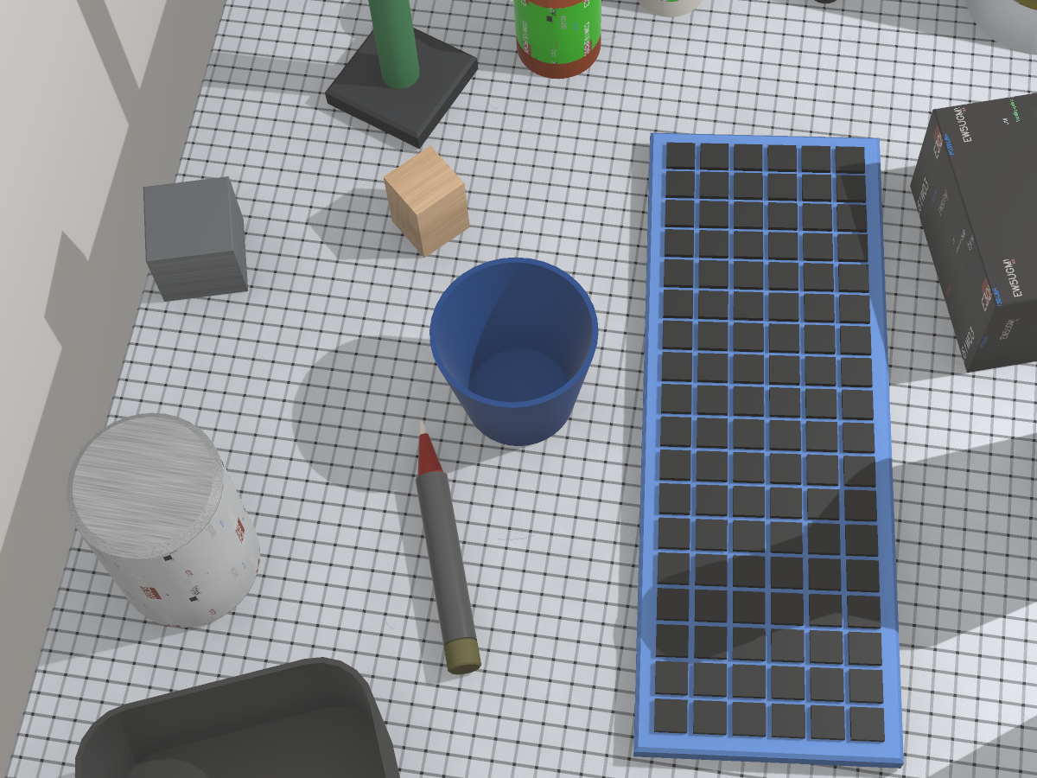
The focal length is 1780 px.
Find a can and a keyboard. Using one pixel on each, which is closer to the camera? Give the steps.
Can: at (164, 519), depth ≈ 82.4 cm
Keyboard: at (766, 457), depth ≈ 92.9 cm
Depths: 82.4 < 92.9
Answer: can
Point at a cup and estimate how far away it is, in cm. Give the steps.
Position in the image: (515, 347)
Opposite edges: (473, 267), (567, 418)
Span in pixels = √((567 - 473)² + (418 - 267)²) = 178 px
Actual span ≈ 9.3 cm
Distance = focal length × actual span / span in pixels = 1780 × 9.3 / 178 = 93.0 cm
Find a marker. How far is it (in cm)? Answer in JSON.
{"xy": [446, 561], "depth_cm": 90.8}
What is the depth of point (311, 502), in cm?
94.3
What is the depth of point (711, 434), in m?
0.933
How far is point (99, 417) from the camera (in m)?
1.127
